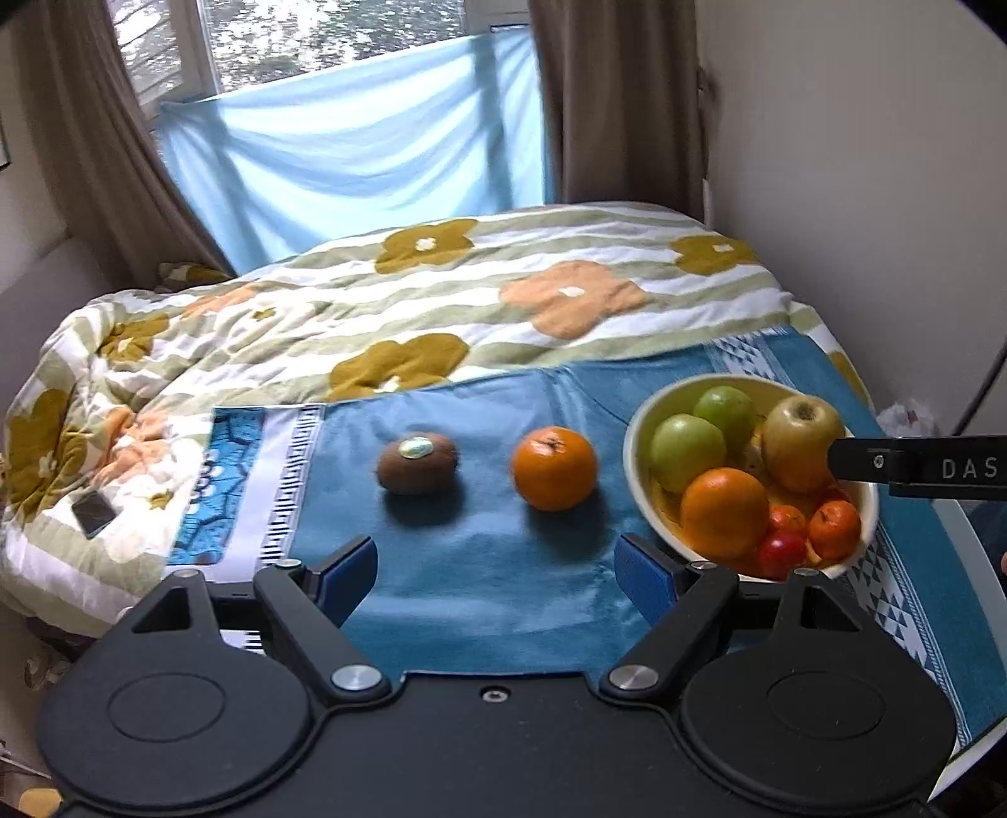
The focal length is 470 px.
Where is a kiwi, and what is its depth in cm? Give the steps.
Pixel: (417, 464)
Edges: (377, 464), (457, 464)
Size in pixels = 457 - 377 = 80 px
Real size ≈ 6.2 cm
Distance = focal length × real size / size in pixels = 470 × 6.2 / 80 = 36.4 cm
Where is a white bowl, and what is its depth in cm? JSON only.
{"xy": [676, 399], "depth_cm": 36.6}
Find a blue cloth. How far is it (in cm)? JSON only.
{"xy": [435, 131], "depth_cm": 133.4}
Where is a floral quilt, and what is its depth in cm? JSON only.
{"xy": [425, 305], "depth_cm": 94.6}
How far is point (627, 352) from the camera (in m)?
0.788
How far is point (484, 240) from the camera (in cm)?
113.7
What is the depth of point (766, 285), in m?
0.818
